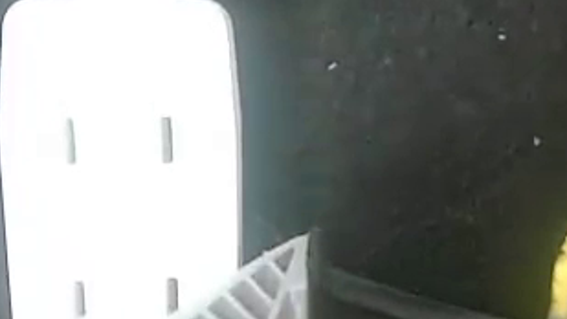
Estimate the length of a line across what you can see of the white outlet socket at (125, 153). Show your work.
Physical size ≈ 3.3 cm
Edges: (0, 153), (239, 153)
Size in the image = 239 - 0 = 239 px
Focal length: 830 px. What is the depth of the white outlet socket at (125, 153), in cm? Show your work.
Distance = focal length × physical size / size in the image = 830 × 3.3 / 239 = 11.5 cm
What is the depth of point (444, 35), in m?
0.138
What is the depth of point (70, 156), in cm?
11.9
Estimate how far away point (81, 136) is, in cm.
11.9
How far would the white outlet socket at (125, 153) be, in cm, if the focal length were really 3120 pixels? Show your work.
Distance = focal length × physical size / size in the image = 3120 × 3.3 / 239 = 43.1 cm
